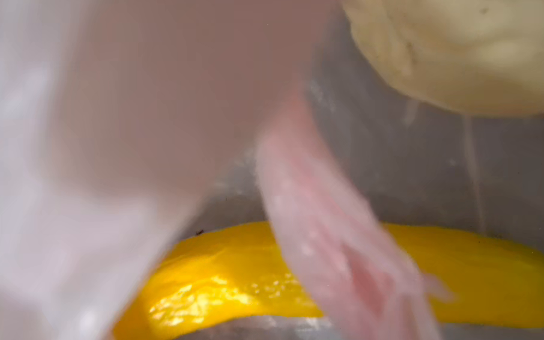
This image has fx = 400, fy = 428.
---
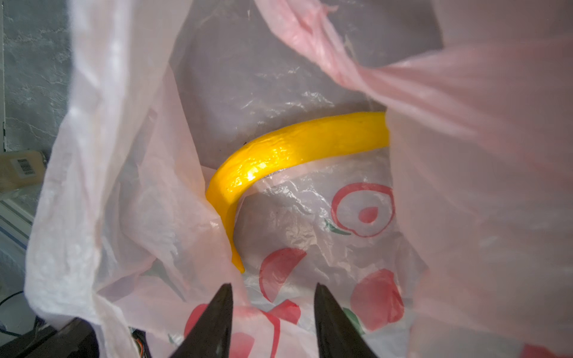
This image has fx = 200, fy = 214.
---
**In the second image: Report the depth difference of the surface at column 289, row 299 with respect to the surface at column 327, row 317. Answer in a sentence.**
Depth-wise, the surface at column 289, row 299 exceeds the surface at column 327, row 317 by 0.130 m.

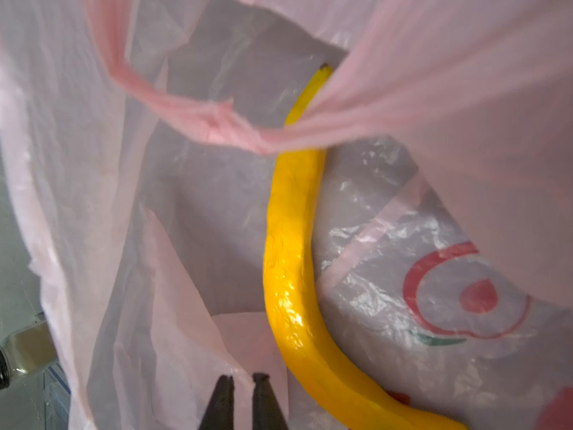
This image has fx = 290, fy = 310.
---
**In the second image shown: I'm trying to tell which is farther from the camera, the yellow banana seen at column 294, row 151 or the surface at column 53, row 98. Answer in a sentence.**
Comparing how far the yellow banana seen at column 294, row 151 and the surface at column 53, row 98 are from the camera, the farther is the surface at column 53, row 98.

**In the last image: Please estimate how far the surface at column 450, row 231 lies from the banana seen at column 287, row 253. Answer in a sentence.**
The actual distance between the surface at column 450, row 231 and the banana seen at column 287, row 253 is close to 0.077 m.

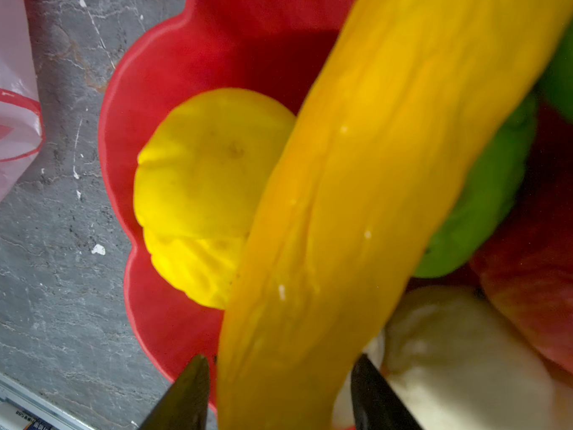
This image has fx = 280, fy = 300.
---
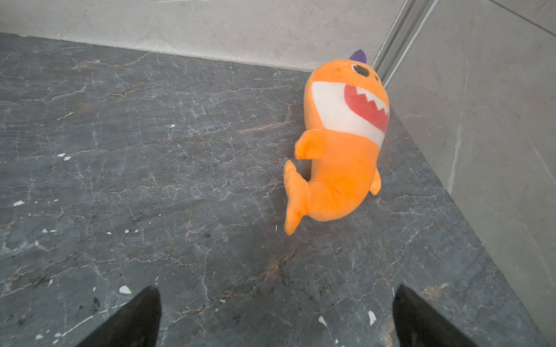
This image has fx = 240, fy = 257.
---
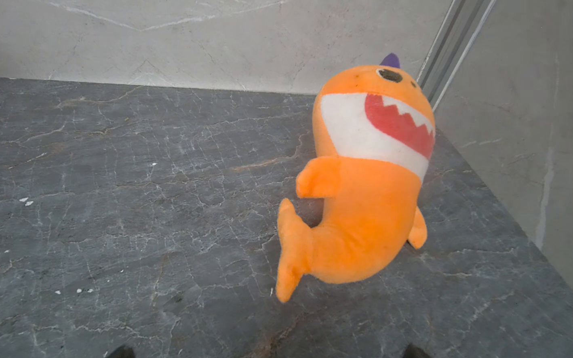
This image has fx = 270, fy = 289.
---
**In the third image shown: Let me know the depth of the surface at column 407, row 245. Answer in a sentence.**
The surface at column 407, row 245 sits 0.153 m from the camera.

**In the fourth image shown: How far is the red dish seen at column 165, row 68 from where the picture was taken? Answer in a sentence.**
Along the camera's viewing axis, the red dish seen at column 165, row 68 is 0.099 m out.

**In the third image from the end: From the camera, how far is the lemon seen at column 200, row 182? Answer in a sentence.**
The estimated depth of the lemon seen at column 200, row 182 from the camera is 0.077 m.

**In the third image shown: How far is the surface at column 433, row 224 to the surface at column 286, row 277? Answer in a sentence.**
The actual distance between the surface at column 433, row 224 and the surface at column 286, row 277 is close to 0.075 m.

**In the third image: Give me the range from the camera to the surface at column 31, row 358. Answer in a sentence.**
The camera sees the surface at column 31, row 358 at a depth of 0.244 m.

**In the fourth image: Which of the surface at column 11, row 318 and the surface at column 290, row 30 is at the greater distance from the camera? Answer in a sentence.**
Comparing how far the surface at column 11, row 318 and the surface at column 290, row 30 are from the camera, the farther is the surface at column 11, row 318.

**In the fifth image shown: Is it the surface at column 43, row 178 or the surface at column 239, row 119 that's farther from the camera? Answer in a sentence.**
Of the surface at column 43, row 178 and the surface at column 239, row 119, the one with the larger depth is the surface at column 239, row 119.

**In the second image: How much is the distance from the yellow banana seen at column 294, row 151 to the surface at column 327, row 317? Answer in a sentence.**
The distance from the yellow banana seen at column 294, row 151 to the surface at column 327, row 317 is 0.097 m.

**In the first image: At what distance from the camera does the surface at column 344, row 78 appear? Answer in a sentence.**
The depth of the surface at column 344, row 78 is 0.157 m.

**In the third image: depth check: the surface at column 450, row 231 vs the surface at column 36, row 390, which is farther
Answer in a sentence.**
Comparing how far the surface at column 450, row 231 and the surface at column 36, row 390 are from the camera, the farther is the surface at column 36, row 390.

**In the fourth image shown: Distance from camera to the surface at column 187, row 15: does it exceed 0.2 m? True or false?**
False.

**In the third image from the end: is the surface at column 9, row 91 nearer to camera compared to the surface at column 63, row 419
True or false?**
True.

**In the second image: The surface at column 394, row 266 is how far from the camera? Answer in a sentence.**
Relative to the camera, the surface at column 394, row 266 sits at a depth of 0.171 m.

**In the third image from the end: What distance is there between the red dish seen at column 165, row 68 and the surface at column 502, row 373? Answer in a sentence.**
A straight line from the red dish seen at column 165, row 68 to the surface at column 502, row 373 would be 0.146 m long.

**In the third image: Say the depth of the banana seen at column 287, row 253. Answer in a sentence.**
The camera sees the banana seen at column 287, row 253 at a depth of 0.160 m.

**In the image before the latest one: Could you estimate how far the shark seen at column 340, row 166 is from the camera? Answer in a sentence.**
Looking through the camera, the shark seen at column 340, row 166 is about 0.245 m away.

